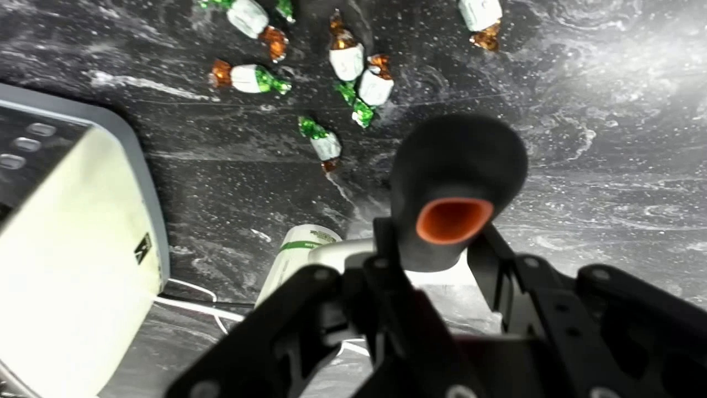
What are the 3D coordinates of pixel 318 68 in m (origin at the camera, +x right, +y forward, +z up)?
(-0.027, 0.287, 0.093)

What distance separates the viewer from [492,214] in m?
0.131

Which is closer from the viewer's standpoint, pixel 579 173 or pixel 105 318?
pixel 579 173

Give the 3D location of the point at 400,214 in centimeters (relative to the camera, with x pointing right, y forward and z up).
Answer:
(1.5, 14.2, -0.5)

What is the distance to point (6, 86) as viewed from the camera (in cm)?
31.0

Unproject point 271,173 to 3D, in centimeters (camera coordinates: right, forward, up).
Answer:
(-7.7, 36.7, 2.4)

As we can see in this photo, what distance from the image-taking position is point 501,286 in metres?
0.134

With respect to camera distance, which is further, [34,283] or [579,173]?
[579,173]

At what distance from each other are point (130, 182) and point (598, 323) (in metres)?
0.351

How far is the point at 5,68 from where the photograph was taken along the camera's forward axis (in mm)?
310

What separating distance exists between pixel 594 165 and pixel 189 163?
0.342 m

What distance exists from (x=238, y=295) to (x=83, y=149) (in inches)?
11.67

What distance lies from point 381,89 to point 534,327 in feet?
0.693

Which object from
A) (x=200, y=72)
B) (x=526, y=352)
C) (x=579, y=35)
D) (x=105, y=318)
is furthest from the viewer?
(x=105, y=318)

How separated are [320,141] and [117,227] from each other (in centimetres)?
18.9

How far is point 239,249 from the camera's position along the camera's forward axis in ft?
1.512

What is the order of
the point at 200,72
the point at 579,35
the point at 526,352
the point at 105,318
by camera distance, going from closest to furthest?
the point at 526,352 → the point at 579,35 → the point at 200,72 → the point at 105,318

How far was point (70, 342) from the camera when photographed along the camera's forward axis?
0.330 meters

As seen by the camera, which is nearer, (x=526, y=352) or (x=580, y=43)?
(x=526, y=352)

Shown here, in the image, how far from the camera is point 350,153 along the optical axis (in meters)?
0.340

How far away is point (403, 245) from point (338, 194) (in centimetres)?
22.7

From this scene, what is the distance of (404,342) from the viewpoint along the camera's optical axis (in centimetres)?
8.6

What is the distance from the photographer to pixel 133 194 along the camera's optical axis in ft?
1.161
